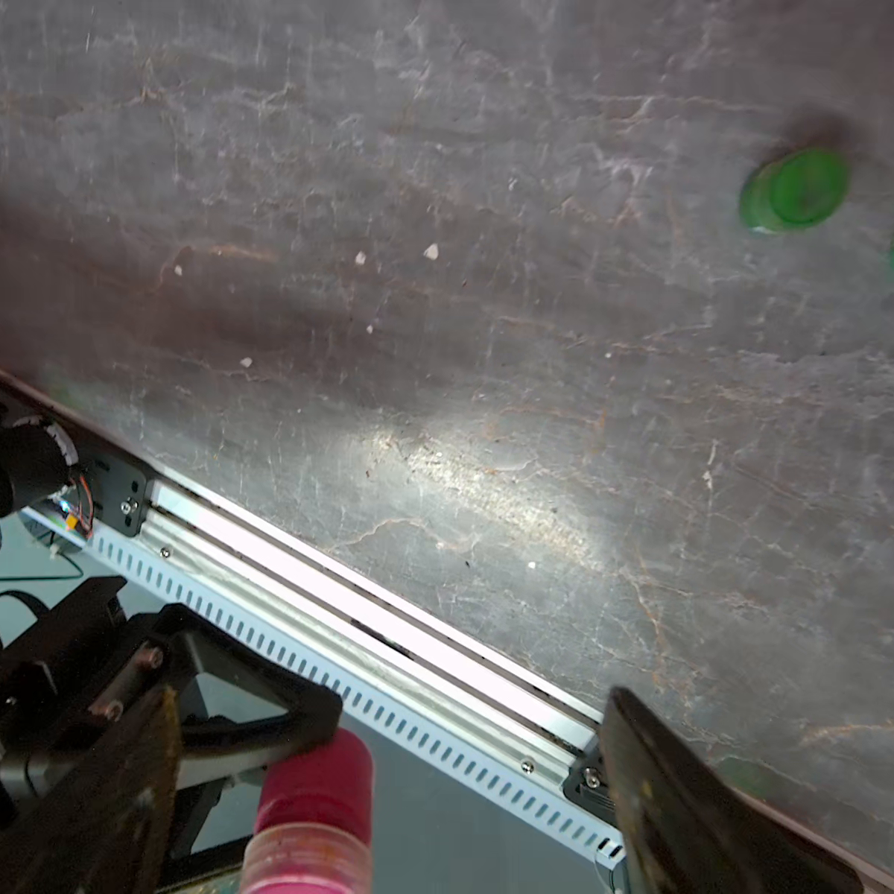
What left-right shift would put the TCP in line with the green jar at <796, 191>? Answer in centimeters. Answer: right: 18.7
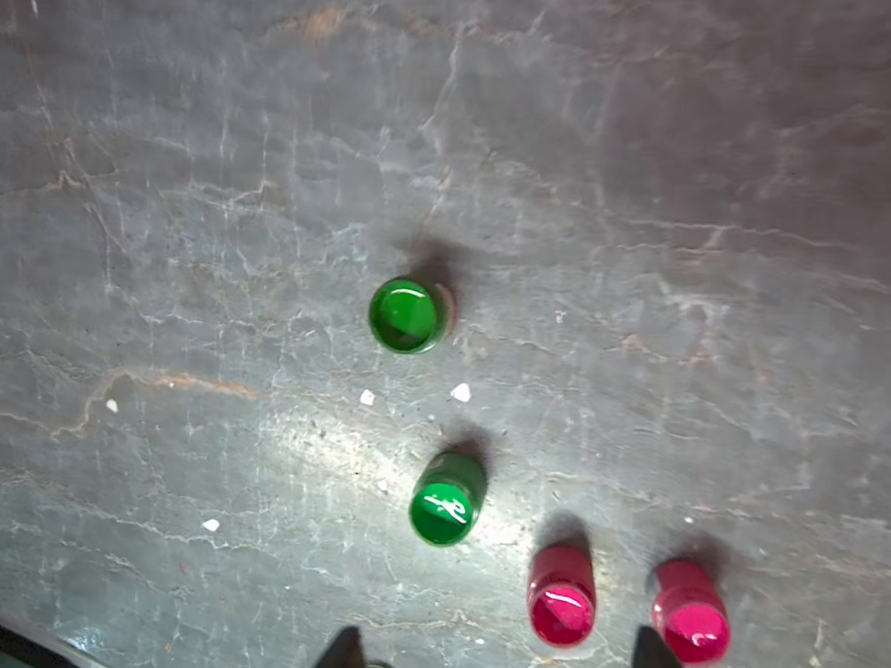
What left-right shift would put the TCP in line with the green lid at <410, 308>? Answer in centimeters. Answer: left: 4.1
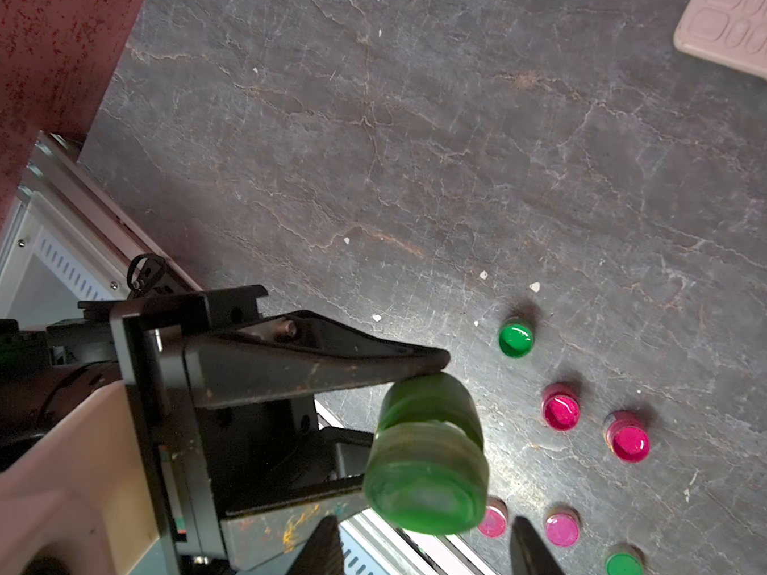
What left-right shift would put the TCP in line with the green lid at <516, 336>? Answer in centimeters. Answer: right: 7.4
